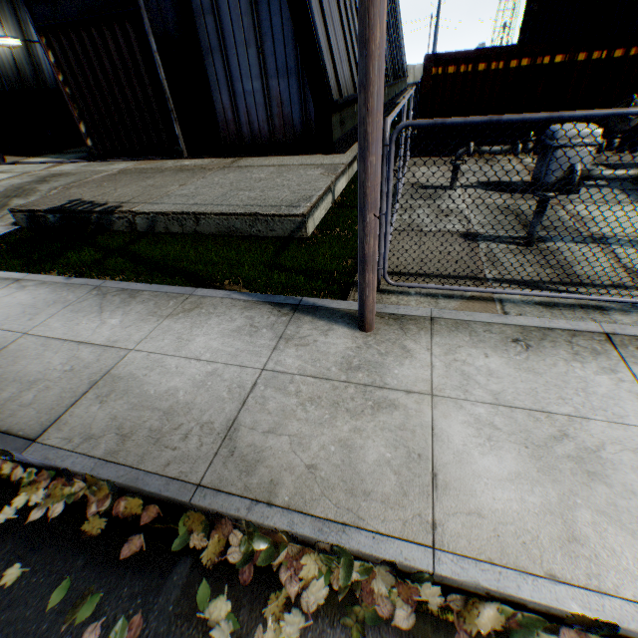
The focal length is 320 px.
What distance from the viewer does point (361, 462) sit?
106 inches

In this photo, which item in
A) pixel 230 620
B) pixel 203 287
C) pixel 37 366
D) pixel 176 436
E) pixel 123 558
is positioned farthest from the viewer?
pixel 203 287

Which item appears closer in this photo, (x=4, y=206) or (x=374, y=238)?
(x=374, y=238)

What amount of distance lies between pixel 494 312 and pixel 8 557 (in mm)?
5387

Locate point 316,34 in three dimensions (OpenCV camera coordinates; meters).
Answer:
(-0.07, -8.27, 9.27)

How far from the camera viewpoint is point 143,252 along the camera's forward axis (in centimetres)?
666

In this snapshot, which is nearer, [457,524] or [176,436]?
[457,524]

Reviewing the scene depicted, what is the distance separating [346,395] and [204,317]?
2463 mm

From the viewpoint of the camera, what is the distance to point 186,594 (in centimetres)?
223

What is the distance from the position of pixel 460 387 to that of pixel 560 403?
88 centimetres

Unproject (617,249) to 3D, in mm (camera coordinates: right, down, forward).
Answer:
(4928, -1144, 5266)

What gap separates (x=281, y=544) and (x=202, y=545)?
616 millimetres

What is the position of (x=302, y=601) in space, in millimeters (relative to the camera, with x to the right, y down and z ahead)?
(-110, 1893, 2137)

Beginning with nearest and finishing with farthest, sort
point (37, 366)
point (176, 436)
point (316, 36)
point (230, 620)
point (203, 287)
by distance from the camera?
point (230, 620)
point (176, 436)
point (37, 366)
point (203, 287)
point (316, 36)

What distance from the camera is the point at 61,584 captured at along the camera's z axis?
231 cm

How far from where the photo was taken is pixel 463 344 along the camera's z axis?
374 centimetres

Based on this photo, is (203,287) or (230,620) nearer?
(230,620)

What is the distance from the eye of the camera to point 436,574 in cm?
210

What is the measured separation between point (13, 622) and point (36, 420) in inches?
68.8

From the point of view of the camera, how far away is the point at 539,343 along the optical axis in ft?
12.0

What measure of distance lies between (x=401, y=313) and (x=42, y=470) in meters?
4.26

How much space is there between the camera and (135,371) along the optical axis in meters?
3.79

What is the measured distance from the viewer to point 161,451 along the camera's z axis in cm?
292
